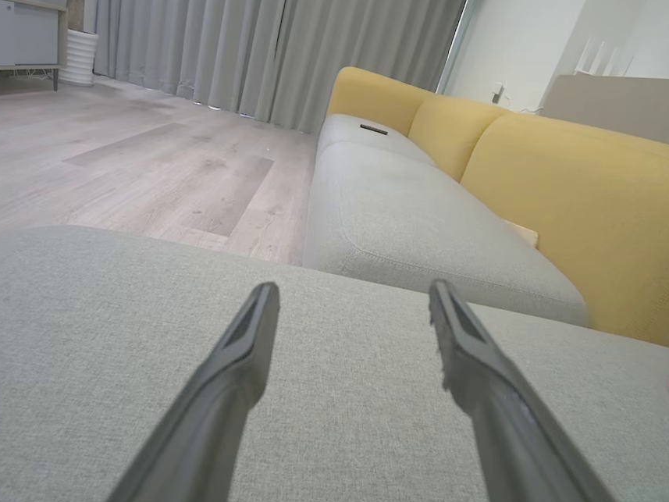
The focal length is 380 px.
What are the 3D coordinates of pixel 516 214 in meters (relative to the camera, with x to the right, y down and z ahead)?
(0.577, -0.117, 1.185)

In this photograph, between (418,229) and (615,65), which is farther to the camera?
(615,65)

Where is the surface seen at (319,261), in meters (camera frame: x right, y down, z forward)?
(-0.029, 0.020, 0.758)

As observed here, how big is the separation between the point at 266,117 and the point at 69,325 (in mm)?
3651

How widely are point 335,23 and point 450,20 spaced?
102.9 centimetres

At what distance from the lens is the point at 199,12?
330.1 cm

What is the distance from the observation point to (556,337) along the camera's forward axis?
1.544 feet

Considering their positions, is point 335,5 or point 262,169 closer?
point 262,169

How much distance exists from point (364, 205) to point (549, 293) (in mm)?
417

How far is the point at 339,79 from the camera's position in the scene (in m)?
2.834

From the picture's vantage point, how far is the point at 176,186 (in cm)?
158.7

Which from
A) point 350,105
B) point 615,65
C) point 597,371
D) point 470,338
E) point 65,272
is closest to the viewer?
point 470,338

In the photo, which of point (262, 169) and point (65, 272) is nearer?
point (65, 272)

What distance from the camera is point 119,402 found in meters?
0.237

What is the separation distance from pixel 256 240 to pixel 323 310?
39.50 inches

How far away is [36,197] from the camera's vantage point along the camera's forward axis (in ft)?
3.960

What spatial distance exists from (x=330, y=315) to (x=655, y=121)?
1.337m

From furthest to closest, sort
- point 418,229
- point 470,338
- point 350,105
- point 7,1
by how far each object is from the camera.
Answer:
point 350,105 > point 7,1 > point 418,229 > point 470,338

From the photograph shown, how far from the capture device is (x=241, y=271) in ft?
1.408

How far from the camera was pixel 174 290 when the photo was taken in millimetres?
360

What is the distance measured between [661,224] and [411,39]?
129.79 inches

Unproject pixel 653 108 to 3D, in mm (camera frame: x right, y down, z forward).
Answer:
(1012, -453, 1142)

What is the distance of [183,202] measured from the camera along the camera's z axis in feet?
4.834
